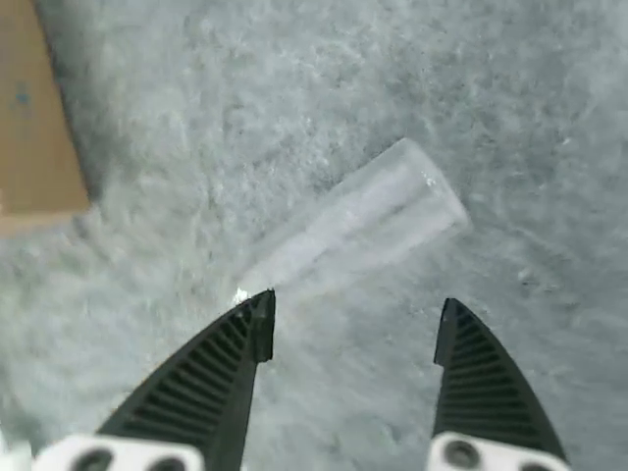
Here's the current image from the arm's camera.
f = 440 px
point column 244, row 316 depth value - 12.0 cm
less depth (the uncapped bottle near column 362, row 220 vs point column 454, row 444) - Point column 454, row 444
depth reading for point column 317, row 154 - 19.7 cm
